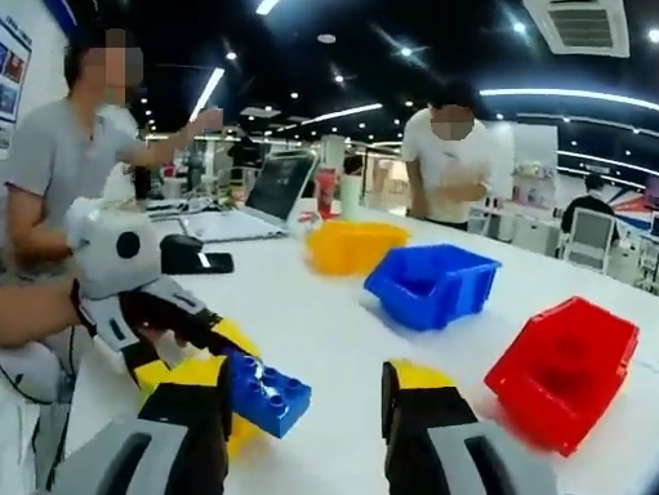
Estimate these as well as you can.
Where along the depth axis is the spot at 218,21, counting from the camera?
Around 2.11 meters
Work out how far the spot at 292,53 is from the camera's viewpoint.
Around 3.00 meters
What's the depth of the spot at 410,71 in this frame?
Around 3.18 meters
Camera-to-spot at 379,29 range?
Around 2.28 meters
Depth of the spot at 333,26 from the viewer?
Around 2.31 meters
Please determine how far apart the spot at 212,377 and the spot at 379,29 are.
Around 3.37 meters
